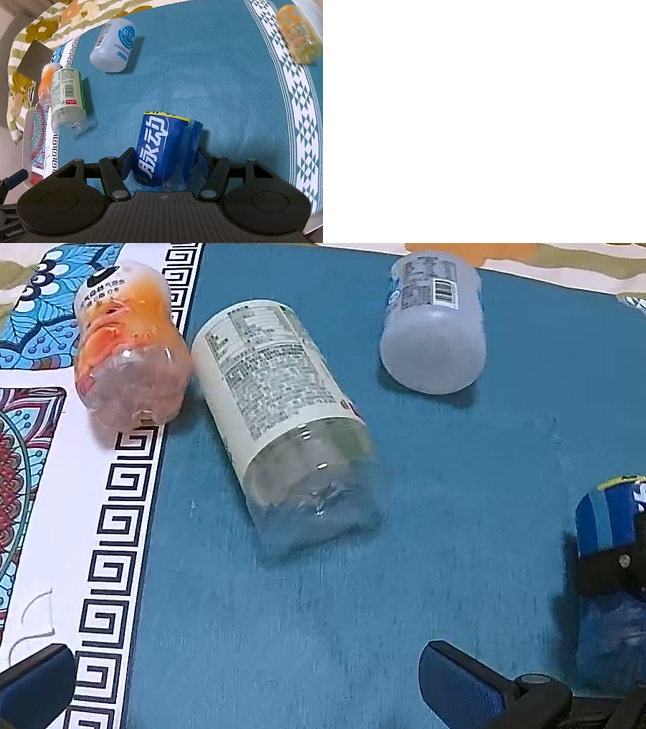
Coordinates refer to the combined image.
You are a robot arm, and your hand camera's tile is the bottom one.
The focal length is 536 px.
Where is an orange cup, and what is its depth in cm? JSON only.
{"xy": [129, 350], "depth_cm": 24.0}
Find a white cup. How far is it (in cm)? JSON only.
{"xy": [434, 325], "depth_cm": 25.0}
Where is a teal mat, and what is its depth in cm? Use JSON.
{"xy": [294, 602], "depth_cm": 24.8}
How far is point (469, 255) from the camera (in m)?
0.653
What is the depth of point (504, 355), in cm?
32.4
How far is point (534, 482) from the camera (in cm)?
27.5
